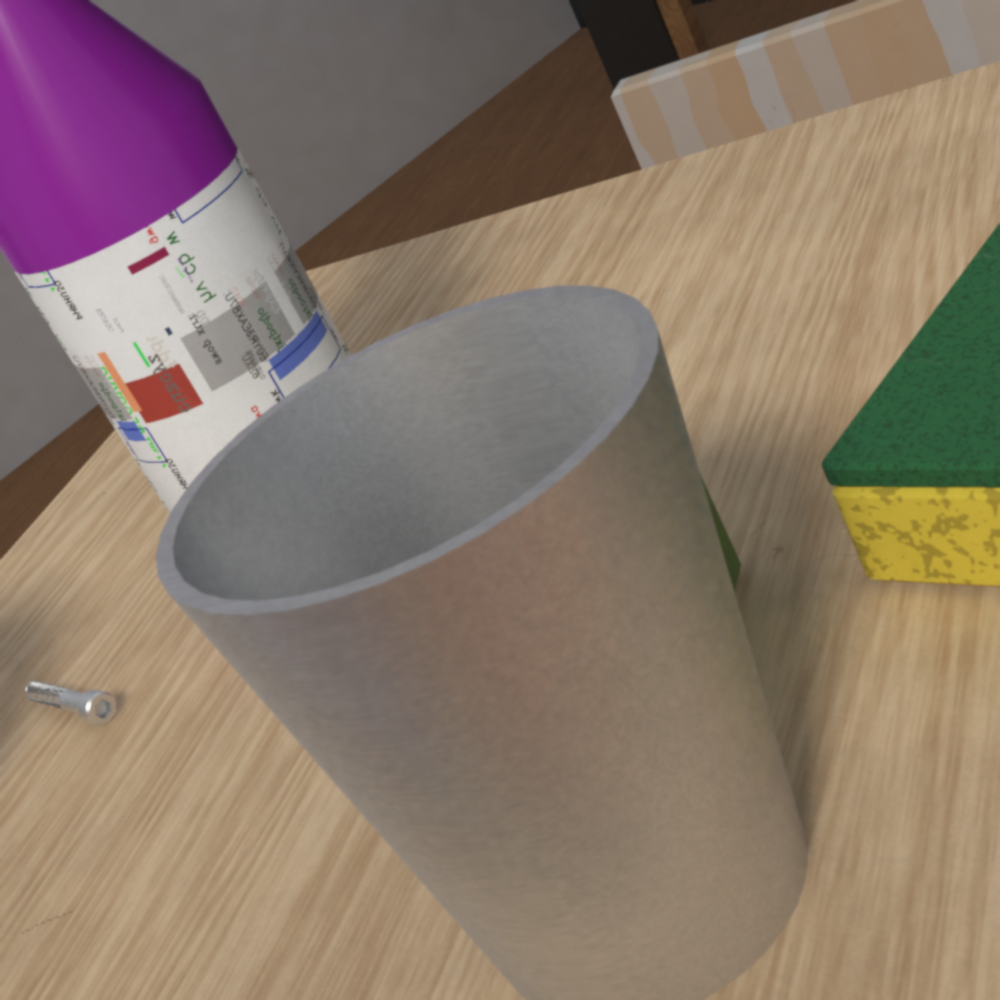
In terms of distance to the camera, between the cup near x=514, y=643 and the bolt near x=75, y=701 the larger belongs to the bolt.
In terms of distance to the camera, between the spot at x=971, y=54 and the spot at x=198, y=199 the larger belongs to the spot at x=971, y=54.
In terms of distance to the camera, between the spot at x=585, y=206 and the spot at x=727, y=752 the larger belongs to the spot at x=585, y=206.
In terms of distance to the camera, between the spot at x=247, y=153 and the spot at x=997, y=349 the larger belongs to the spot at x=247, y=153.
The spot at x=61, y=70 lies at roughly 380 mm from the camera.
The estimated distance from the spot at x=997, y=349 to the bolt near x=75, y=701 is 257 mm.
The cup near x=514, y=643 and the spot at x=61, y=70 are 220 mm apart.
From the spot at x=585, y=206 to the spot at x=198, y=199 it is 251 mm.
